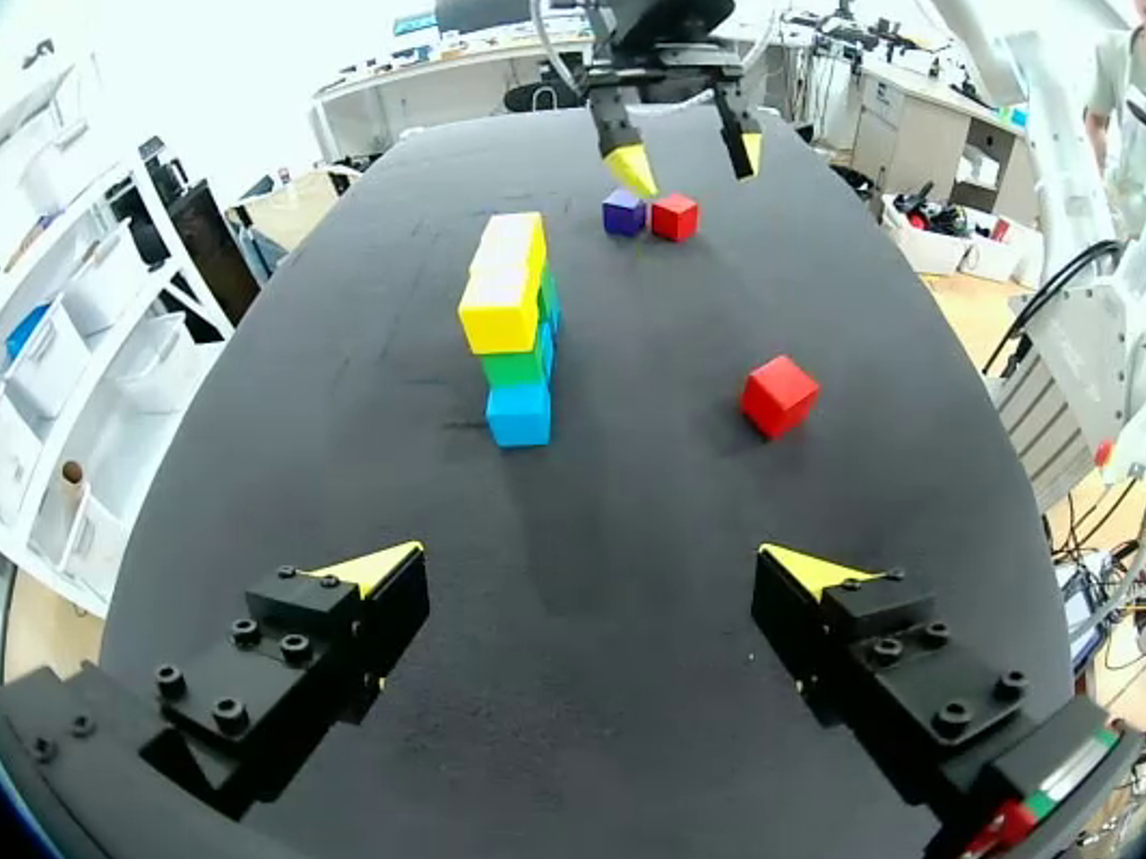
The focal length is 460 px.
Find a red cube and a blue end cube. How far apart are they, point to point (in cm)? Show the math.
Red cube: at (780, 391), depth ≈ 23.3 cm
Blue end cube: at (516, 408), depth ≈ 23.7 cm
Difference in the image plane ≈ 14.2 cm
Depth difference = 23.7 - 23.3 = 0.4 cm
Distance = sqrt(difference in the image plane^2 + depth difference^2) = sqrt(14.2^2 + 0.4^2) = 14.2 cm
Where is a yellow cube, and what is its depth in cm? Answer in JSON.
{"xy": [497, 311], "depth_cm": 20.4}
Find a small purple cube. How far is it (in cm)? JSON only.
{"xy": [622, 212], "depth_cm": 37.8}
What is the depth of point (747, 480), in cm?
23.3
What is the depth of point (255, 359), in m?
0.335
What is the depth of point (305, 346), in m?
0.338
